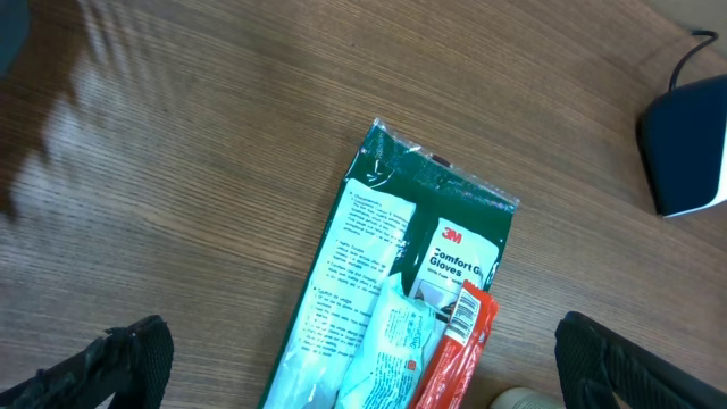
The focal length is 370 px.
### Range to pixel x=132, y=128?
About 224 mm from the camera.

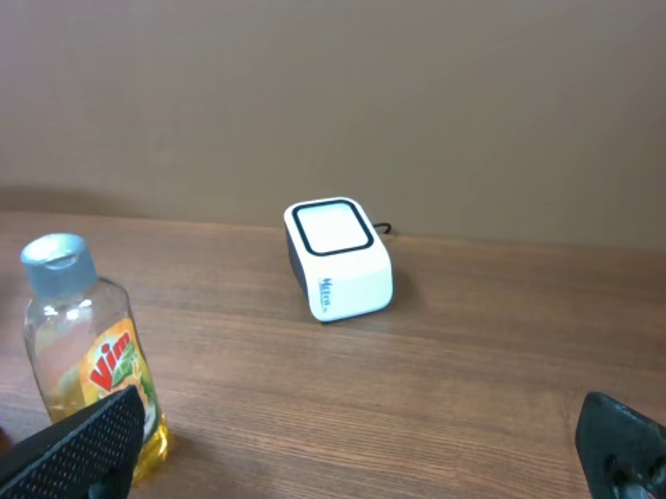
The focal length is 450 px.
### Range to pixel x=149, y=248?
About 632 mm from the camera.

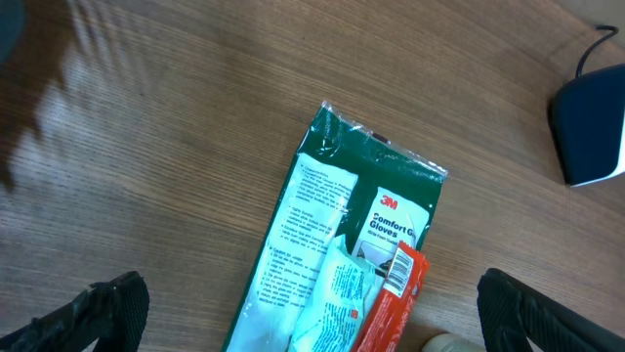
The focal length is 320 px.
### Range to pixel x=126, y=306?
About 82 mm from the camera.

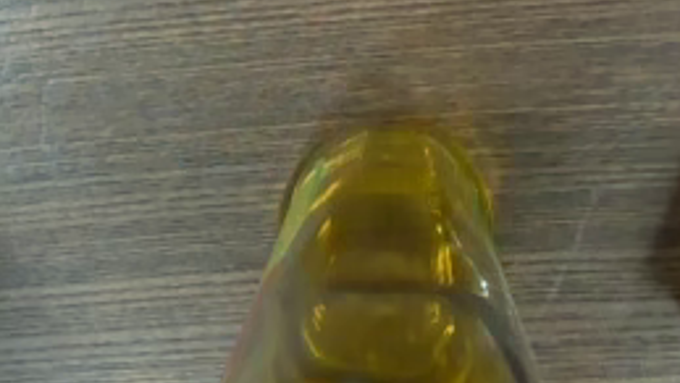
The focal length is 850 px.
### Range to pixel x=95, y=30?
About 183 mm from the camera.

